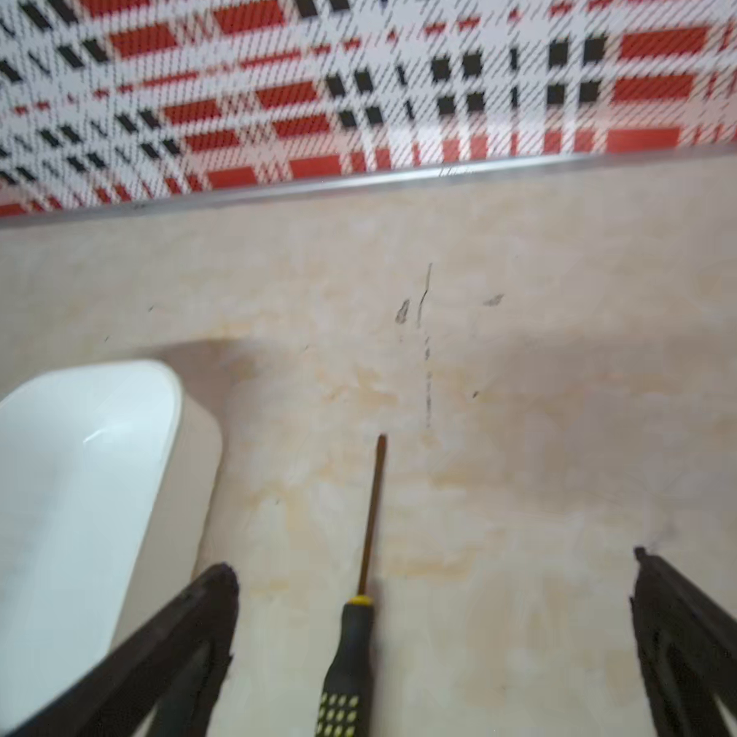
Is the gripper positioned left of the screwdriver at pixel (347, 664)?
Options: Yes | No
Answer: No
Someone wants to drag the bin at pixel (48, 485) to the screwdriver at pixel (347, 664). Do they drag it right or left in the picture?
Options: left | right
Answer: right
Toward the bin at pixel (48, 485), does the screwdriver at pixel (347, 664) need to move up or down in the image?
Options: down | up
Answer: up
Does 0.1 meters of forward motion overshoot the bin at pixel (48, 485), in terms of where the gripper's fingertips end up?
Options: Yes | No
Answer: No
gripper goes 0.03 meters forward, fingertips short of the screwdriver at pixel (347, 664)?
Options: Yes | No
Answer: Yes
